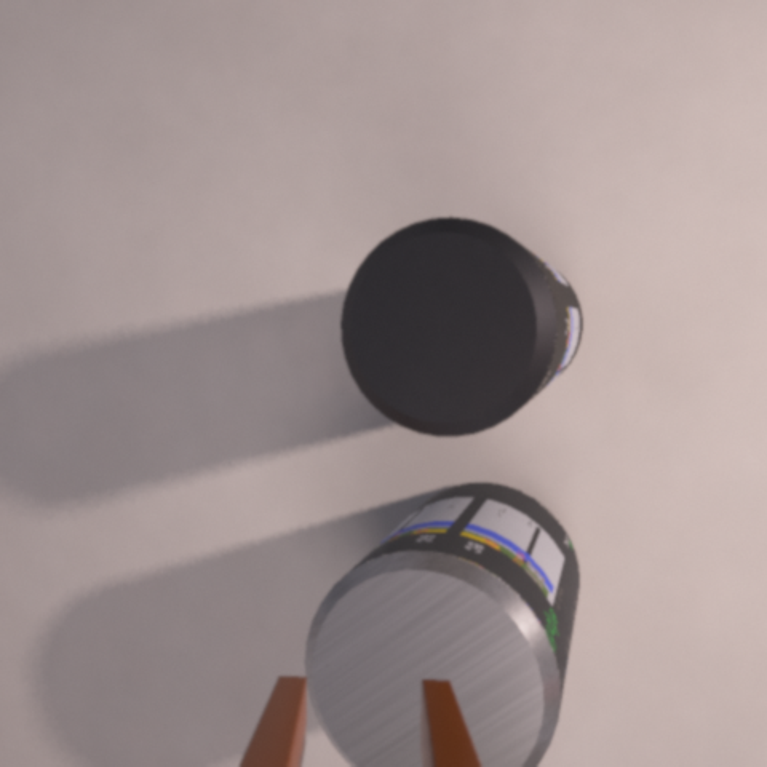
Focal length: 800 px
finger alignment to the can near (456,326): 2.1 centimeters to the right and 6.1 centimeters up
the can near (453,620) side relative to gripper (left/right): right
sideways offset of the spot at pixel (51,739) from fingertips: 16.0 centimeters to the left
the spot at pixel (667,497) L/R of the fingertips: right
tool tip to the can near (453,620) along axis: 9.3 centimeters
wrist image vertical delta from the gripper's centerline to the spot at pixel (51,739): 14.2 centimeters down
